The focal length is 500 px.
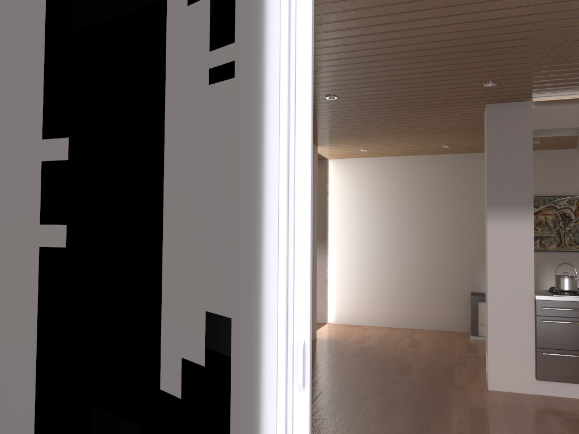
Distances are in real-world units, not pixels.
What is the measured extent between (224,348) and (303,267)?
0.41 metres

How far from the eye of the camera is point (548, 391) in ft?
14.9

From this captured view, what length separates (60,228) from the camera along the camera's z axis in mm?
2058

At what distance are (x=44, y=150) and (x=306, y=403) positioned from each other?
147 cm

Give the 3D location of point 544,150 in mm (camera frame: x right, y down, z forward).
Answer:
(3703, -964, 7274)

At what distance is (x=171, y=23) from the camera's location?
1.92 metres

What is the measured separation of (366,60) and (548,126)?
6.86 feet

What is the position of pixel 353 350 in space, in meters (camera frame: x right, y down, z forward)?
(0.81, 1.67, 6.29)

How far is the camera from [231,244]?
71.2 inches

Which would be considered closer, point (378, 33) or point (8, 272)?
point (8, 272)

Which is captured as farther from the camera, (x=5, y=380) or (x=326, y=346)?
(x=326, y=346)

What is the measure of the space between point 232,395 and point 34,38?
169cm

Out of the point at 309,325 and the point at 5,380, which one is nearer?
the point at 309,325

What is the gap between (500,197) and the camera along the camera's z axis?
15.5ft

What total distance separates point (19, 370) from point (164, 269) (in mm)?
823

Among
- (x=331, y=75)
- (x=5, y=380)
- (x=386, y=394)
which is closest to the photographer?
(x=5, y=380)

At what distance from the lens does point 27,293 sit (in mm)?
2100

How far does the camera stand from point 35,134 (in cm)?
212

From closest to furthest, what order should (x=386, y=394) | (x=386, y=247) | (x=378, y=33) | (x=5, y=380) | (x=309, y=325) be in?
(x=309, y=325) → (x=5, y=380) → (x=378, y=33) → (x=386, y=394) → (x=386, y=247)

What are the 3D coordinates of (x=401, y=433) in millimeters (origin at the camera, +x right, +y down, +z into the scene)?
(816, 1572, 3644)

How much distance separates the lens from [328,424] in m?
3.80

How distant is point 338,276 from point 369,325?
0.91 m

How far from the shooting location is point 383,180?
801 centimetres
